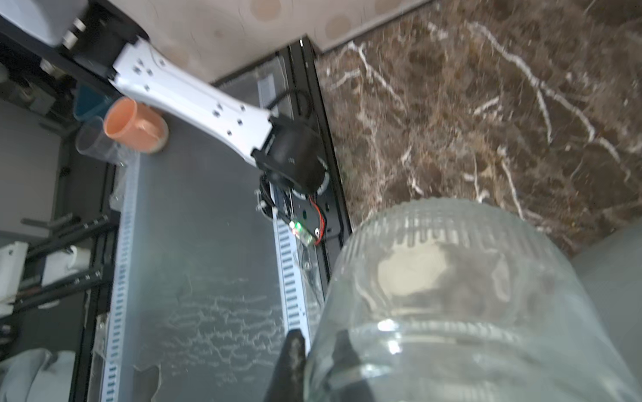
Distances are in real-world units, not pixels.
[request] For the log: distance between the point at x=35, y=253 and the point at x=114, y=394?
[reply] Close to 16.6 in.
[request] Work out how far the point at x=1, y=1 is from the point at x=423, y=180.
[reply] I get 19.6 in.
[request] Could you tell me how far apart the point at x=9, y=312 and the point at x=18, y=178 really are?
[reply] 72.7 in or so.
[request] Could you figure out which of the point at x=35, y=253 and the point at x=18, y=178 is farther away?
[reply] That's the point at x=18, y=178.
